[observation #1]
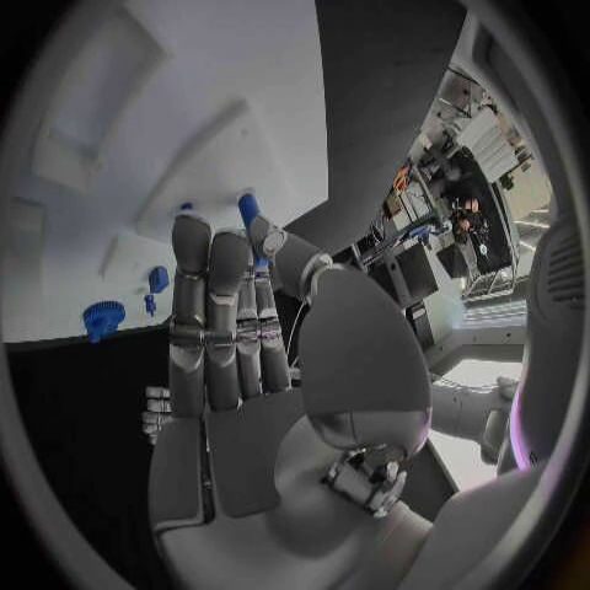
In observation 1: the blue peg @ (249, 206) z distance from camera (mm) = 124
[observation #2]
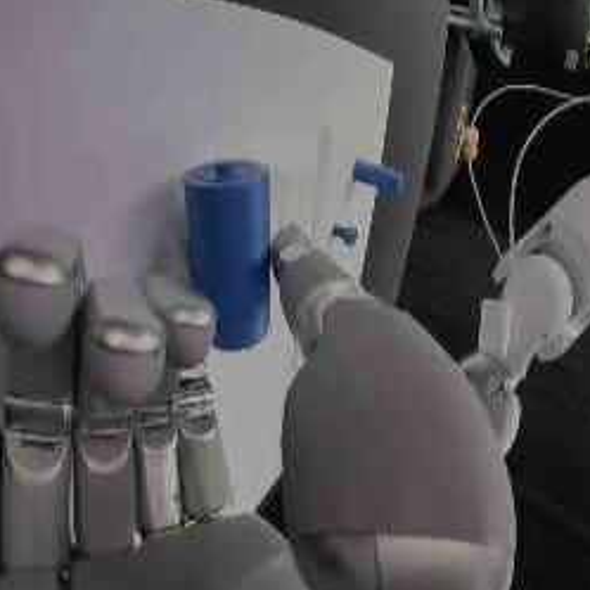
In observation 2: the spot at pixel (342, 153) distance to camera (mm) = 250
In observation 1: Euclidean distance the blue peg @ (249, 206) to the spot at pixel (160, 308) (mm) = 240
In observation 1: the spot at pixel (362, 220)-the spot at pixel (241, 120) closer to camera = spot at pixel (241, 120)
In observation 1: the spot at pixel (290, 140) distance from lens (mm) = 109
